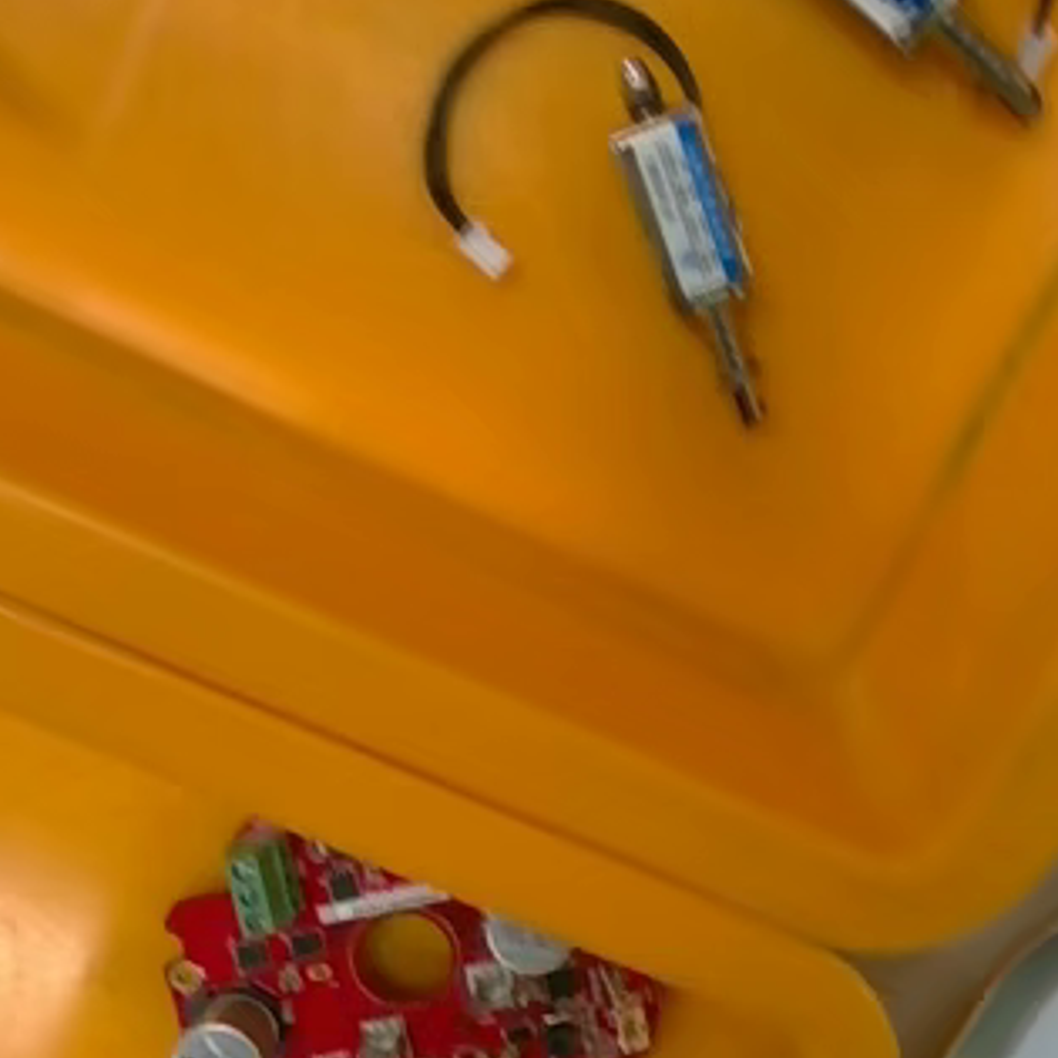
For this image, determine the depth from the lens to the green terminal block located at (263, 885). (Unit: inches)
9.6 inches
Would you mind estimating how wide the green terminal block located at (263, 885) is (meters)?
0.012 meters
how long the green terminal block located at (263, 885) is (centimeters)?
1.9 centimeters
